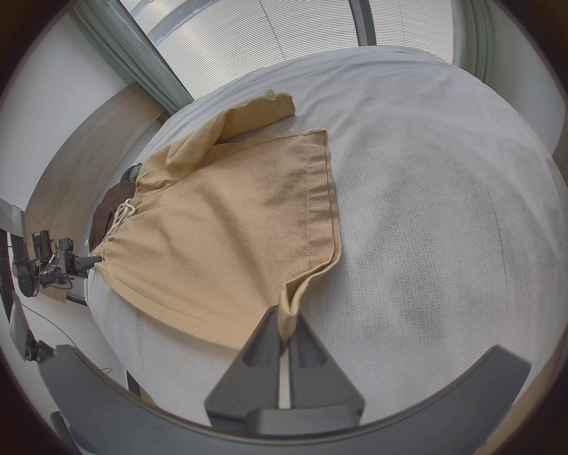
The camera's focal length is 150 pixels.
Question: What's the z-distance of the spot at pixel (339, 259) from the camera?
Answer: Approximately 4.5 in

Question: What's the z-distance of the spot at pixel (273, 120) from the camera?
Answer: Approximately 8.7 in

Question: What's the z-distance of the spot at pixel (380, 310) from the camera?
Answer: Approximately 3.5 in

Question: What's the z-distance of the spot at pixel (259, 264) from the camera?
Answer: Approximately 4.8 in

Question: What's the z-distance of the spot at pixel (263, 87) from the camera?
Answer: Approximately 14.8 in

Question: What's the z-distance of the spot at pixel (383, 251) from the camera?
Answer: Approximately 4.1 in

